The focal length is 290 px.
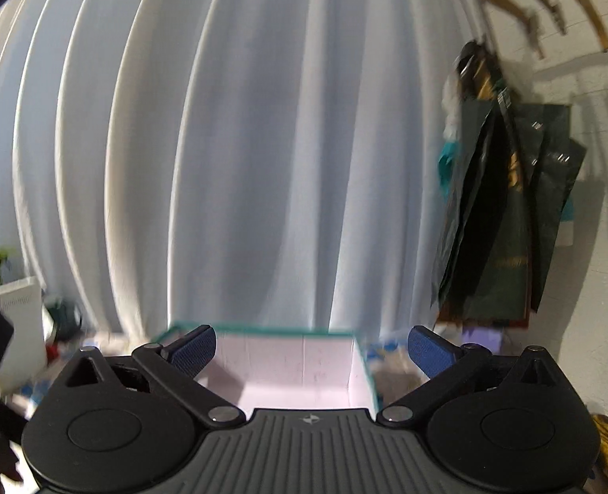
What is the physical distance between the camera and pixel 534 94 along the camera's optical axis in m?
0.33

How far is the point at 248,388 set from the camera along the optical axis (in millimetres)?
432

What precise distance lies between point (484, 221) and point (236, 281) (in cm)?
45.3

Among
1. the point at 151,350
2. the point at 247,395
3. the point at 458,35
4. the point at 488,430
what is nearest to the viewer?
the point at 488,430

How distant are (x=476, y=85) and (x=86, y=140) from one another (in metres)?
0.74

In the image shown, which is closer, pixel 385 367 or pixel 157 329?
pixel 385 367

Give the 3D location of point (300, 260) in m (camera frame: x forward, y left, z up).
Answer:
(0.581, 0.008, -0.027)

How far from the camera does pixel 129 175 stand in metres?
0.49

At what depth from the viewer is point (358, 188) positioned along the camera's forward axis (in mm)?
560

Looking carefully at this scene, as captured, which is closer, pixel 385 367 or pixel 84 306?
pixel 385 367

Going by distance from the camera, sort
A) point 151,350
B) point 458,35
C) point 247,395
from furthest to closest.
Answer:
point 458,35
point 247,395
point 151,350

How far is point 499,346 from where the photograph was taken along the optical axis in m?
0.38

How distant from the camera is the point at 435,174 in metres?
0.55

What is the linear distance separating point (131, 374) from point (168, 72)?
0.60 meters

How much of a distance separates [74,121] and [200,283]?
1.512 feet

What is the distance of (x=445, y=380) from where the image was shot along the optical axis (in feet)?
0.21

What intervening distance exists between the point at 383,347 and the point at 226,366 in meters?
0.32

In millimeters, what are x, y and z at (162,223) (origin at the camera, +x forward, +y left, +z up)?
(526, 275, 47)

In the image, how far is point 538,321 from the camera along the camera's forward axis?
0.45 metres

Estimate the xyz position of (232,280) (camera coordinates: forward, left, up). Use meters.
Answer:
(0.568, 0.141, -0.065)

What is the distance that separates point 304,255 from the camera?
1.898ft

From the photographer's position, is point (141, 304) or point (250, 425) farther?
point (141, 304)

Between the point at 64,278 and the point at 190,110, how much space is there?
0.49 metres
